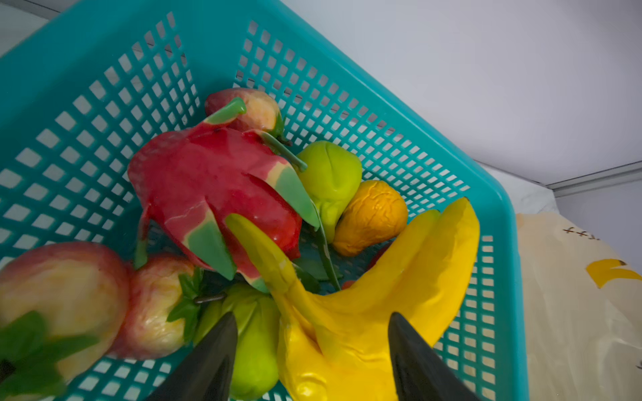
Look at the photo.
What is the distance between the camera and point column 373, row 219? Reply in plain English.
Answer: About 22.9 centimetres.
Along the viewing direction, how far away is point column 92, row 106? Reply in plain English.
Answer: 11.9 centimetres from the camera.
Need the farther of point column 97, row 127 and point column 171, row 65 from the camera. Reply in plain English.
Answer: Point column 171, row 65, by depth.
please estimate depth for point column 221, row 128
Reply in plain English.
Answer: Maybe 14.0 centimetres.
How far does the camera sit from point column 219, row 368? Reply in plain English.
Answer: I'd estimate 7.9 centimetres.
Point column 397, row 380 is how far from the camera? Reply in plain English.
Answer: Roughly 8.7 centimetres from the viewpoint.
Tell me the distance between point column 373, row 219 and point column 397, row 380. Reply in plain English.
Answer: My estimate is 15.2 centimetres.
How far are point column 219, row 368 and point column 97, row 127 from each other? Reply in plain English.
Answer: Approximately 13.9 centimetres.
